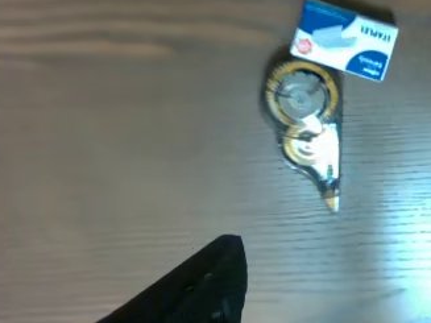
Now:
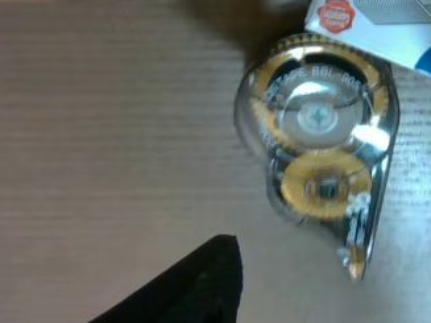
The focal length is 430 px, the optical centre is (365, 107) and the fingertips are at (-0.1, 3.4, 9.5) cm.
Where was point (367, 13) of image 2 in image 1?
[318, 44]
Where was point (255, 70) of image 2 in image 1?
[267, 79]
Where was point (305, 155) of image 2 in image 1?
[296, 122]
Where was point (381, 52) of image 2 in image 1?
[328, 62]
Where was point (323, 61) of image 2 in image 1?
[301, 70]
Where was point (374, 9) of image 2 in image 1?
[322, 42]
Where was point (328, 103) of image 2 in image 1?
[305, 92]
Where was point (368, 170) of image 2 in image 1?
[330, 128]
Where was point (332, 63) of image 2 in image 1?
[306, 71]
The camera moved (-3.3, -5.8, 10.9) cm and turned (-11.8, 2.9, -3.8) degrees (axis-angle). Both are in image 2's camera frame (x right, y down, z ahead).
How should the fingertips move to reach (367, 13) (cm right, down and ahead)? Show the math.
Match in image 1: (318, 44)
Lens distortion: small
Corrected for the turn = (318, 44) rotated by (11.8, -2.9, 3.8) degrees = (300, -55)
Shift in y = -55 - 13 = -68 px
Pixels from centre = -55 - 107 = -162 px
Depth = (focal length * move down - pixels from centre * move ahead) / shift = (430 * (-5.8) - (-162) * 10.9) / (-68) = (-2494 - (-1765.8)) / (-68) = -728.2 / (-68) = 10.7 cm
Right of the camera = (x - centre x) * depth / focal length = (367 - 365) * 10.7 / 430 = 0.0 cm
Down from the camera = (y - centre y) * depth / focal length = (13 - 107) * 10.7 / 430 = -2.3 cm
Offset = (right, down, depth) - fingertips = (0.0, -2.3, 10.7) - (-0.1, 3.4, 9.5) = (0.1, -5.7, 1.2) cm
Would the fingertips close on that exact spot? no
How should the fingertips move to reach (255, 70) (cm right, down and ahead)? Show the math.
Match in image 1: (267, 79)
Lens distortion: small
Corrected for the turn = (267, 79) rotated by (11.8, -2.9, 3.8) degrees = (245, -21)
Shift in y = -21 - 70 = -91 px
Pixels from centre = -21 - 107 = -128 px
Depth = (focal length * move down - pixels from centre * move ahead) / shift = (430 * (-5.8) - (-128) * 10.9) / (-91) = (-2494 - (-1395.2)) / (-91) = -1098.8 / (-91) = 12.1 cm
Right of the camera = (x - centre x) * depth / focal length = (255 - 365) * 12.1 / 430 = -3.1 cm
Down from the camera = (y - centre y) * depth / focal length = (70 - 107) * 12.1 / 430 = -1.0 cm
Offset = (right, down, depth) - fingertips = (-3.1, -1.0, 12.1) - (-0.1, 3.4, 9.5) = (-3.0, -4.4, 2.6) cm
Would the fingertips close on that exact spot? no
